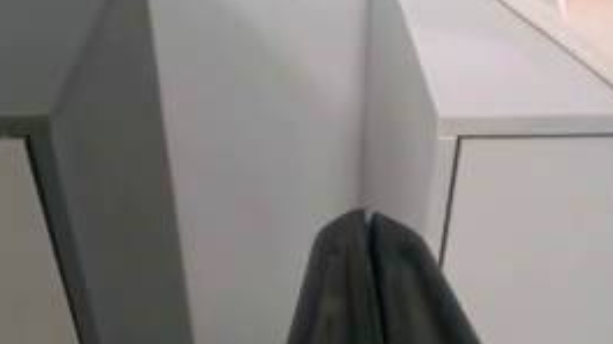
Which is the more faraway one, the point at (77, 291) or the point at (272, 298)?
the point at (272, 298)
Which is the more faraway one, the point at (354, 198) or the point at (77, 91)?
the point at (354, 198)
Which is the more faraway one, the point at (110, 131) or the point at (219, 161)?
the point at (219, 161)
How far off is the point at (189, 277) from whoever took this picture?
roughly 74.8 cm
